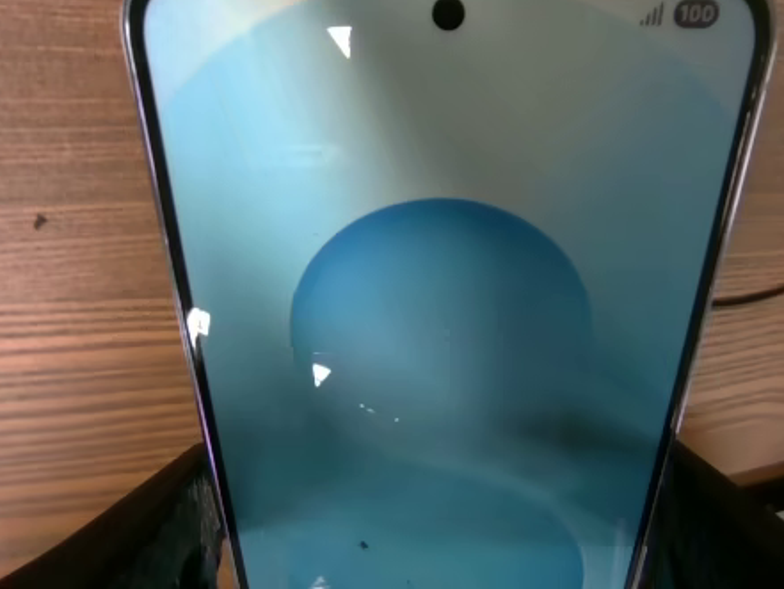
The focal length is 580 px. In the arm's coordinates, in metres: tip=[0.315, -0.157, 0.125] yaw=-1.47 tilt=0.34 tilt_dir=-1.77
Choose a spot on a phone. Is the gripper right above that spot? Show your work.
Phone: pixel (448, 129)
Going straight down, the gripper lands at: (431, 473)
Gap right in the image ≈ 0.003 m
Gap up in the image ≈ 0.057 m
Image right, in the arm's axes = (cos(yaw), sin(yaw)) = (cos(-1.47), sin(-1.47)) = (0.101, -0.995)
Image up, in the arm's axes = (-sin(yaw), cos(yaw)) = (0.995, 0.101)
Move = gap right · image right + gap up · image up = 0.003 · (0.101, -0.995) + 0.057 · (0.995, 0.101) = (0.057, 0.003) m
Goal = tip + move = (0.315, -0.157) + (0.057, 0.003) = (0.372, -0.154) m
Length of the move = √(0.057² + 0.003²) = 0.057 m
Lined up (within 0.02 m)? 0.057 ≥ 0.02, so no
